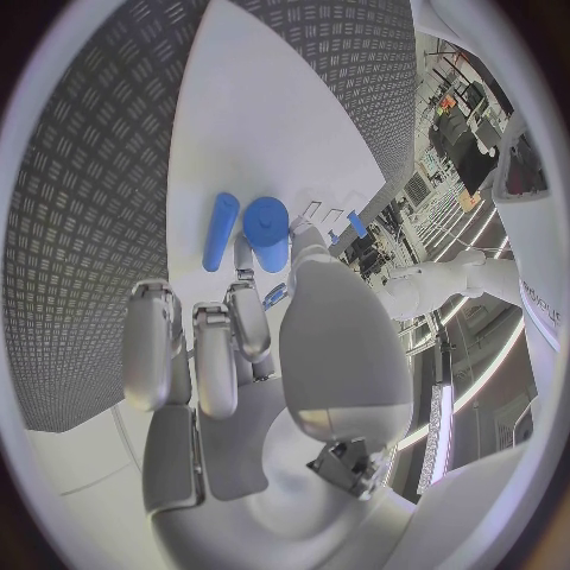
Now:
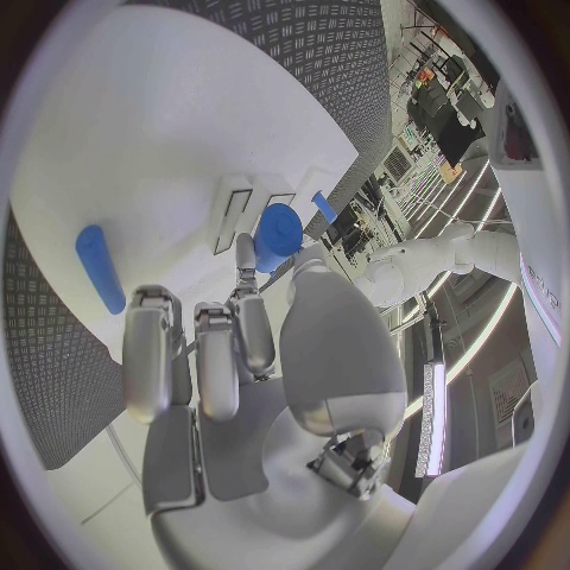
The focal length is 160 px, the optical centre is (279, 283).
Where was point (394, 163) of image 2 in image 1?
[414, 189]
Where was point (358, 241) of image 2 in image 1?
[374, 262]
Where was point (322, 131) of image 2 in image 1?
[365, 164]
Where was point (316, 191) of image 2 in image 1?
[351, 210]
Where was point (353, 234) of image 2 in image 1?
[370, 255]
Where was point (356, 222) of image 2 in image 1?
[374, 244]
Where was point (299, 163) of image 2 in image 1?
[347, 186]
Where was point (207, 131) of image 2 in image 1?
[308, 155]
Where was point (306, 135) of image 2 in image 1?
[355, 167]
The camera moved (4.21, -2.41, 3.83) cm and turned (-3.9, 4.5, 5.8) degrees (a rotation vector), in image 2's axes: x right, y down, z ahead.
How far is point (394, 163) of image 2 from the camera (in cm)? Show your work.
Match in image 1: (414, 189)
Lens distortion: too large to triangulate
Estimated depth ≈ 170.8 cm
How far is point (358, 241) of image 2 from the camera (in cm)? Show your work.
Match in image 1: (374, 262)
Lens distortion: too large to triangulate
Estimated depth ≈ 172.8 cm
